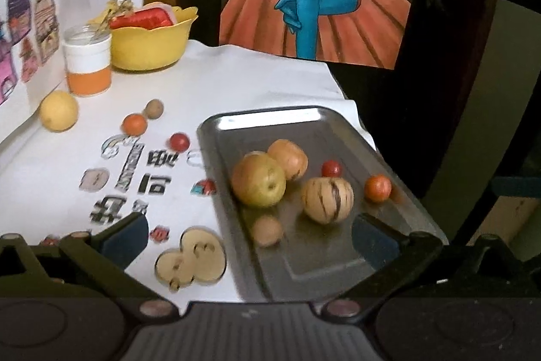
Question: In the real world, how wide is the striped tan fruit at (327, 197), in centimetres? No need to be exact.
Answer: 5 cm

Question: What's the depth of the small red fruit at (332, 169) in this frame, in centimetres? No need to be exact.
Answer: 36 cm

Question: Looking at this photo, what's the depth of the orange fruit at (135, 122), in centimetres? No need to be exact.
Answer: 40 cm

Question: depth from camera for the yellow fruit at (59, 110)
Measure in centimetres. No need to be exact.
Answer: 38 cm

